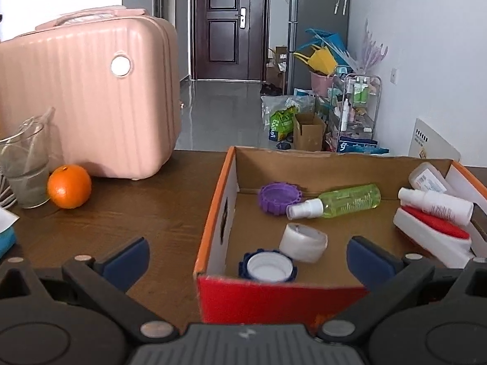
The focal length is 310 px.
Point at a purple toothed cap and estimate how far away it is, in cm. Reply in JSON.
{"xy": [274, 198], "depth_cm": 38.6}
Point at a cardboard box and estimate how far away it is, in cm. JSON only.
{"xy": [237, 227], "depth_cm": 36.3}
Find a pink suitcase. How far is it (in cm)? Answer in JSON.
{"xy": [104, 66], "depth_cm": 35.6}
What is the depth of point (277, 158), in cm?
40.6
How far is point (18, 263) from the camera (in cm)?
7.4
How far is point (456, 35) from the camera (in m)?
0.975
